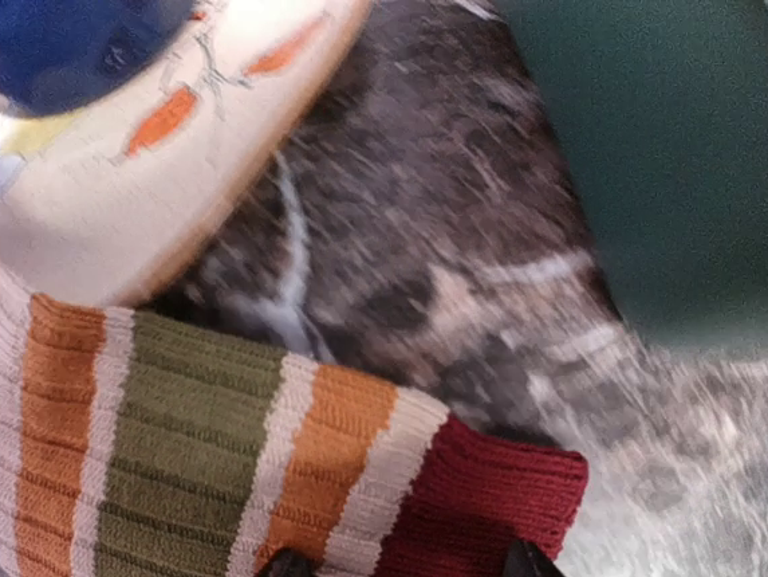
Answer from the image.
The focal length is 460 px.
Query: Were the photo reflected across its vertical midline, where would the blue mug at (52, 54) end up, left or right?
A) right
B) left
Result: A
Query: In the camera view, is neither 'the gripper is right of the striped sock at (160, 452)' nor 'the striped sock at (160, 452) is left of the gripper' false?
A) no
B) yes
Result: B
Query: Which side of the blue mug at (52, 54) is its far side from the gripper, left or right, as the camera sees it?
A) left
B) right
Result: A
